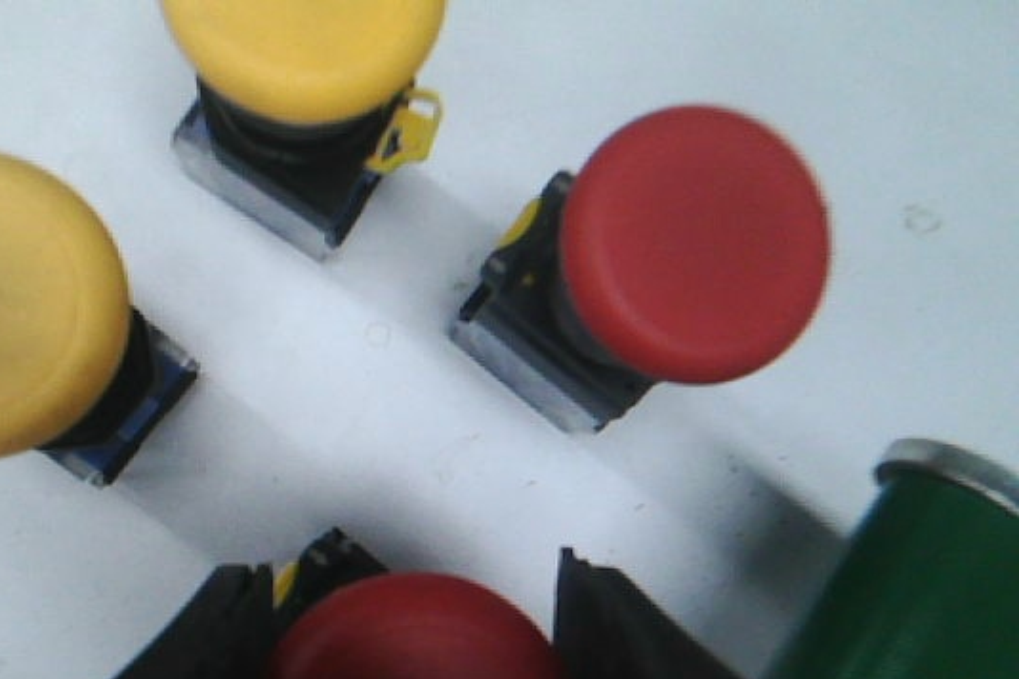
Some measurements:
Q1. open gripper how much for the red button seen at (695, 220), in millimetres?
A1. about 38 millimetres

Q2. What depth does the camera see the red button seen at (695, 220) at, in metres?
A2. about 0.128 metres

